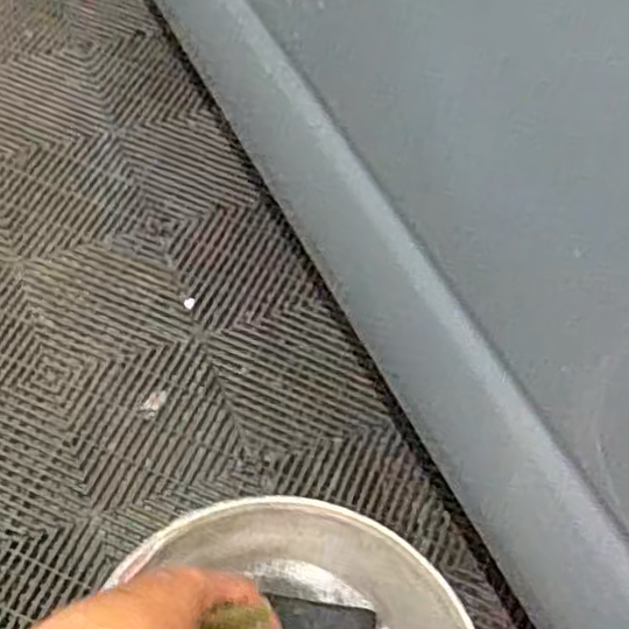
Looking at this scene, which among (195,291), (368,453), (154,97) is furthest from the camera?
(154,97)

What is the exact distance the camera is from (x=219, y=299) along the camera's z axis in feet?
3.58

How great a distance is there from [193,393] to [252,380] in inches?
3.07

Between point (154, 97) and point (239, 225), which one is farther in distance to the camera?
point (154, 97)

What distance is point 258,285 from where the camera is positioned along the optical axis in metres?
1.11

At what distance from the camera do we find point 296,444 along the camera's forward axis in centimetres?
97.4

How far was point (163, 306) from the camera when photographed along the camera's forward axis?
3.520ft

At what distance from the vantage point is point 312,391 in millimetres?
1026

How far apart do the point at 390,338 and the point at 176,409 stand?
15.38 inches

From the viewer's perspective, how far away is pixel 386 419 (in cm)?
101.0

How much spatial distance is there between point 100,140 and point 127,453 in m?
0.53

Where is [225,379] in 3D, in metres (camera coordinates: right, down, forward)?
(-0.118, 0.088, 1.020)

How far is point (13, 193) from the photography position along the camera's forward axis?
115.8 centimetres

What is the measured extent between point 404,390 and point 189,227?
571mm

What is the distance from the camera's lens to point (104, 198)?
1.18 meters

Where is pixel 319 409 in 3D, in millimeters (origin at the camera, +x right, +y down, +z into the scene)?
(5, 126, 1009)

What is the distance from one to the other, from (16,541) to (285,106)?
21.73 inches

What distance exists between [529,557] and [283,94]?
1.477ft

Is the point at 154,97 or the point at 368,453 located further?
the point at 154,97

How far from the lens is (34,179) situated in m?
1.18

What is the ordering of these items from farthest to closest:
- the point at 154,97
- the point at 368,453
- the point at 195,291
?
the point at 154,97 → the point at 195,291 → the point at 368,453

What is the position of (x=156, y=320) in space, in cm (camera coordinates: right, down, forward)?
(-21.4, 1.3, 105.7)
